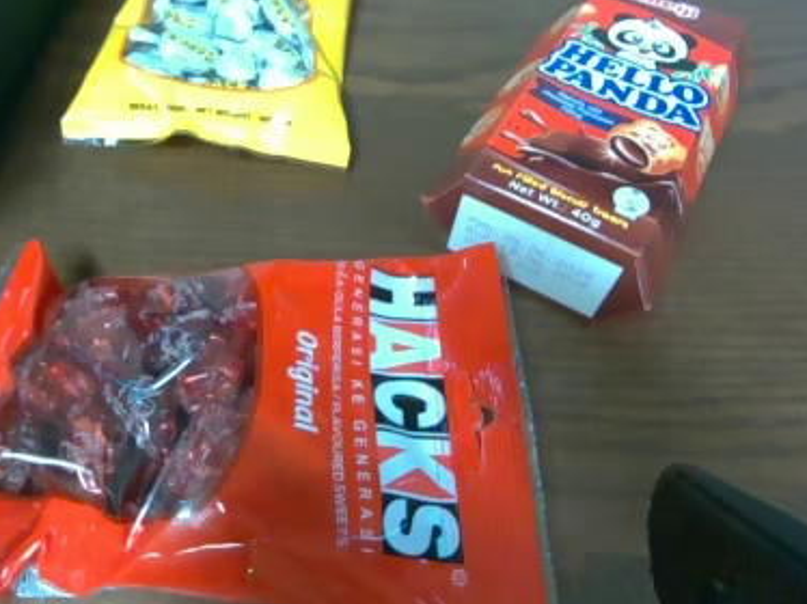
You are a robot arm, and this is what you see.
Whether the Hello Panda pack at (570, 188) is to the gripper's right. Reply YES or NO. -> YES
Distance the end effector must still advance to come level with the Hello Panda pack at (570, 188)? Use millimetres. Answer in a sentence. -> The approach-axis offset between the TCP and the Hello Panda pack at (570, 188) is 139 mm.
